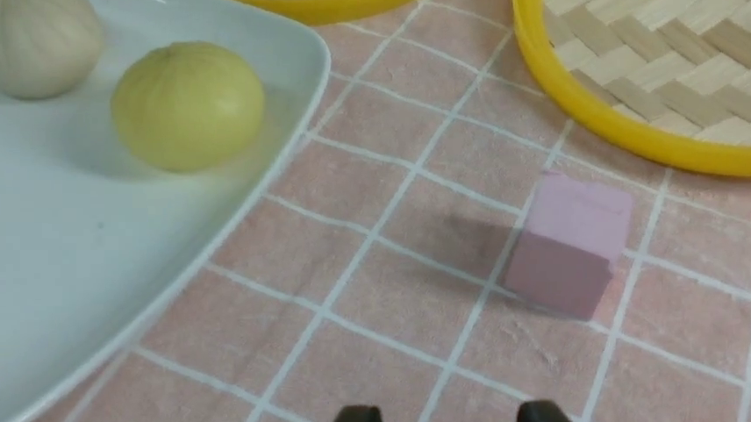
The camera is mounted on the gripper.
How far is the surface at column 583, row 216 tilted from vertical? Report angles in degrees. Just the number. 89
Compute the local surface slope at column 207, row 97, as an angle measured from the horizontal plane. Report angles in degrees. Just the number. 41
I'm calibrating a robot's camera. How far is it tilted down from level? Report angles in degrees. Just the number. 46
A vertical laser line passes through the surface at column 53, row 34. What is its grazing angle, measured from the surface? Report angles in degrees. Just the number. 37
